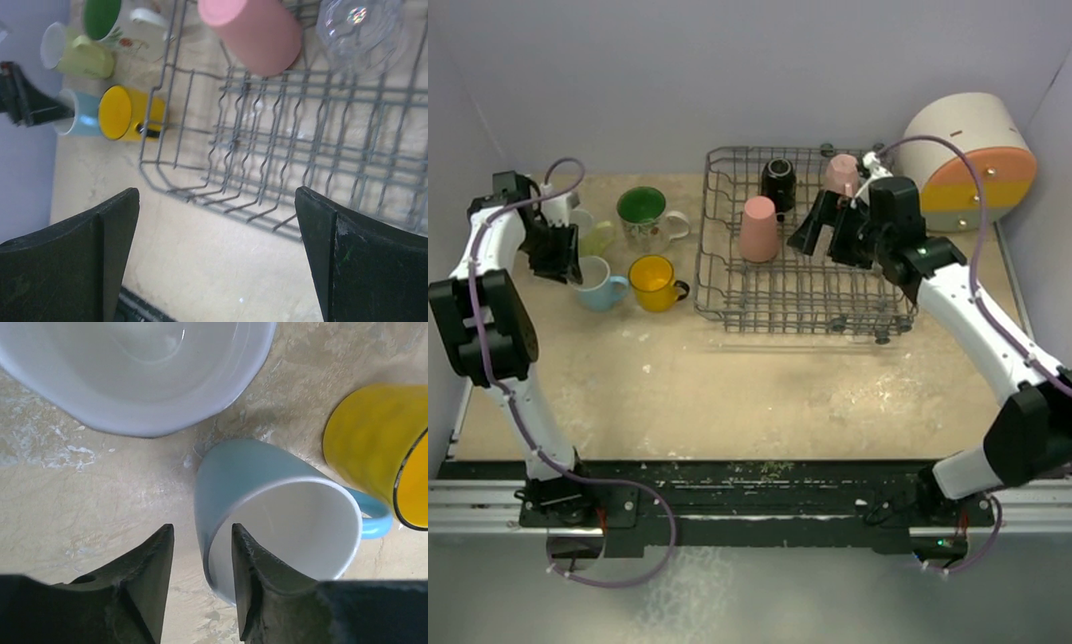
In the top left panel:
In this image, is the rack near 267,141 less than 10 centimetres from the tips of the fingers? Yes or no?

No.

